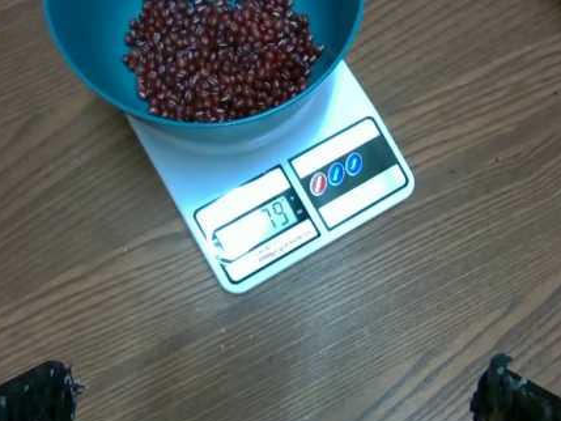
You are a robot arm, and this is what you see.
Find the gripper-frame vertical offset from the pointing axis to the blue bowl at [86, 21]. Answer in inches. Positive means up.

3.0

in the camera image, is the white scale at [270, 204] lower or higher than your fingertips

Higher

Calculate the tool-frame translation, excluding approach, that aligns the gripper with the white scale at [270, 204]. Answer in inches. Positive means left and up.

(0.3, -1.4)

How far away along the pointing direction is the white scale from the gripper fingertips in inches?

7.7

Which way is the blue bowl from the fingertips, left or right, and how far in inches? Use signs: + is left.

4.5

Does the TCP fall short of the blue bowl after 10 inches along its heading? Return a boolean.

False

